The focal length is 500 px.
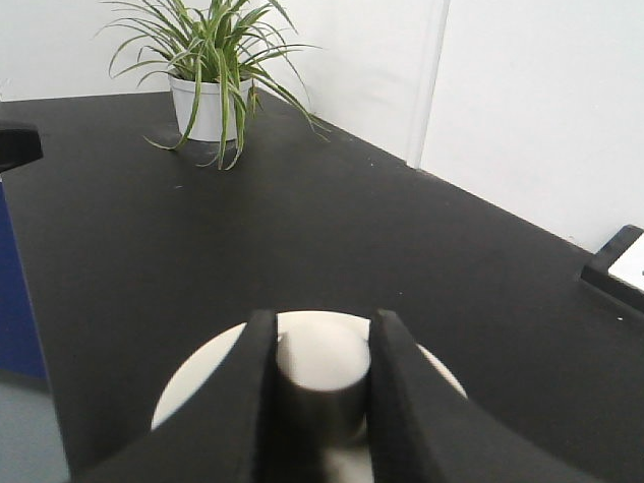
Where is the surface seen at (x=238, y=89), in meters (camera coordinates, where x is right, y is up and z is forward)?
(-0.169, 0.308, 1.005)

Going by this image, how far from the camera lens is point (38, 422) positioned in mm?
1305

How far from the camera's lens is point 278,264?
2.241ft

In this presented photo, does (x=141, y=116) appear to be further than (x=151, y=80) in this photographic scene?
No

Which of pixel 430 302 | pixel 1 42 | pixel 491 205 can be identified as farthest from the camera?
pixel 1 42

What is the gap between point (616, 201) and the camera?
2.408ft

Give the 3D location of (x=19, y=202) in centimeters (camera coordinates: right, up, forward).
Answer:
(-46.8, 6.0, 77.6)

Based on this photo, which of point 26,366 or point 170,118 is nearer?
point 170,118

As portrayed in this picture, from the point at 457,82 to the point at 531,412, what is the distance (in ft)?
2.073

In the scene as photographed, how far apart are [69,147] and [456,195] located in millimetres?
756

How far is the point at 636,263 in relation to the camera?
0.668 meters

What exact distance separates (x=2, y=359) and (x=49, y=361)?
3.484ft

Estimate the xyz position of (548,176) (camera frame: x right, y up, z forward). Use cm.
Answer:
(36.9, 10.6, 81.3)

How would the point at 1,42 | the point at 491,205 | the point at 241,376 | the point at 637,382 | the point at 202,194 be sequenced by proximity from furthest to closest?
the point at 1,42 → the point at 491,205 → the point at 202,194 → the point at 637,382 → the point at 241,376

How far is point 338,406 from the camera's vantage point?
109 mm

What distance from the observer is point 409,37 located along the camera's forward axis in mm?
994

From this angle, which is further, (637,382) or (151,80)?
(151,80)

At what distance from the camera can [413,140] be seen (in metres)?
1.043

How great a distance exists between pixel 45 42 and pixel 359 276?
103.2 centimetres

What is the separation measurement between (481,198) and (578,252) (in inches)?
8.20

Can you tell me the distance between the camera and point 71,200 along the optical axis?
0.795m

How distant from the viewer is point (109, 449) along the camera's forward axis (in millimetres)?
423

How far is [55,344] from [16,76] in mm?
960
